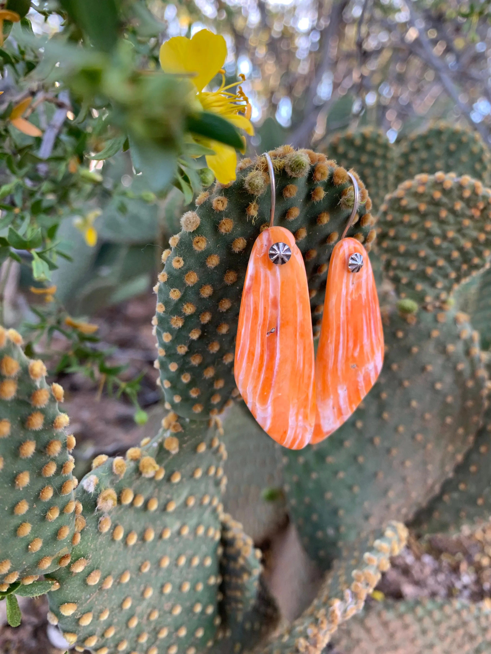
The prickly pear cactus pad at column 225, row 267 is at a depth of 11.4 centimeters.
The silver ear wire at column 272, row 188 is at a depth of 10.2 centimeters.
The point at column 288, row 425 is at a depth of 11.2 centimeters.
